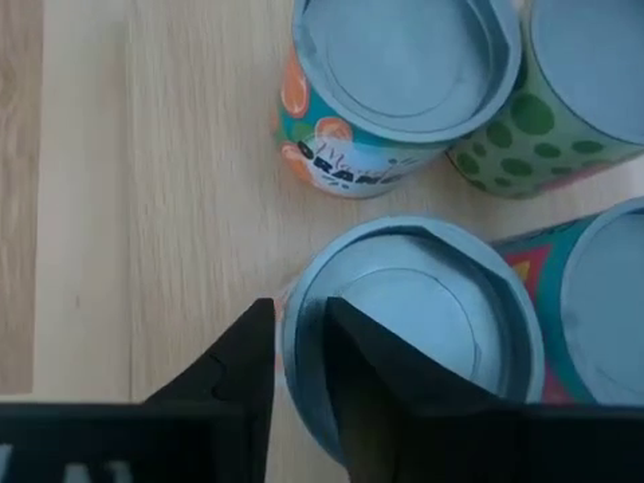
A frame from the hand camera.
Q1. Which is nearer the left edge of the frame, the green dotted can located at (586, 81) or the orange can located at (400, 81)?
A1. the orange can

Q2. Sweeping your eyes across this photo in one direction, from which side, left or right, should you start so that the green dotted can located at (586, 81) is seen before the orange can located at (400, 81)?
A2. right

